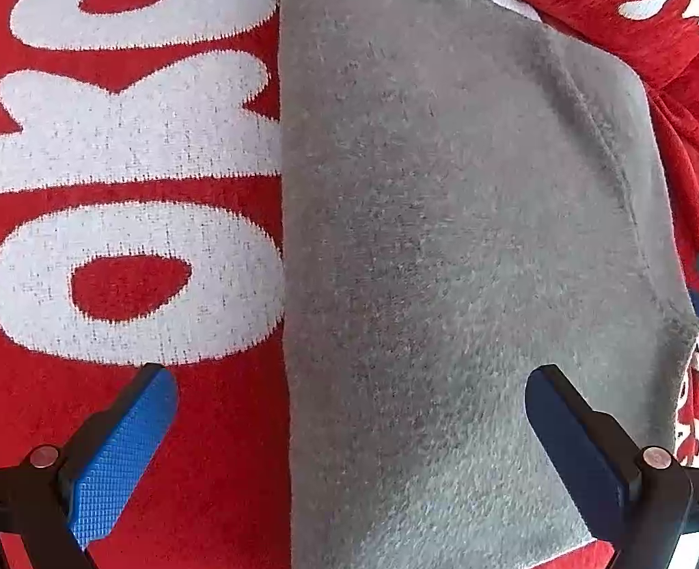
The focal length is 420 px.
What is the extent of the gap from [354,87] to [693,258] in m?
0.38

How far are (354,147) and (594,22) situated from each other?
237mm

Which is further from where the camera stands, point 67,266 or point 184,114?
point 184,114

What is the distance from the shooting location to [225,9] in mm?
161

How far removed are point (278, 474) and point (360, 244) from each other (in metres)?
0.09

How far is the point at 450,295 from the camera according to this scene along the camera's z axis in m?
0.13

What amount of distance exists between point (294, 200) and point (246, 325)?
0.05 meters

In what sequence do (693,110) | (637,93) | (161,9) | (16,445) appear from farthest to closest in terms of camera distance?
(693,110) → (637,93) → (161,9) → (16,445)

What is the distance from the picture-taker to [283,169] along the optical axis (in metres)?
0.14

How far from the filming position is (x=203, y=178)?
0.15m

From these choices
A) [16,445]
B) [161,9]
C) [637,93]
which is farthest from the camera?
[637,93]

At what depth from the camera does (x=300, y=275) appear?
0.435 feet

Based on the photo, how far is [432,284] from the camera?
0.415ft

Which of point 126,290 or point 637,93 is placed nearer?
point 126,290

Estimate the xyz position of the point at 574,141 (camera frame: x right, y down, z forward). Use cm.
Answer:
(10.2, -6.3, 16.4)

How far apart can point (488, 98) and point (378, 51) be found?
1.97 inches

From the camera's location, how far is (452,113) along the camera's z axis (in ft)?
0.46

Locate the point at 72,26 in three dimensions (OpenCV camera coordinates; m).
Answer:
(-0.130, -0.116, 0.137)

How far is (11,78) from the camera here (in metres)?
0.13

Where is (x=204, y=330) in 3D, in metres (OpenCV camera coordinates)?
(-0.051, 0.017, 0.144)

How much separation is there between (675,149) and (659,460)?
1.227ft

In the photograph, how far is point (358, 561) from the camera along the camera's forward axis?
0.11 m
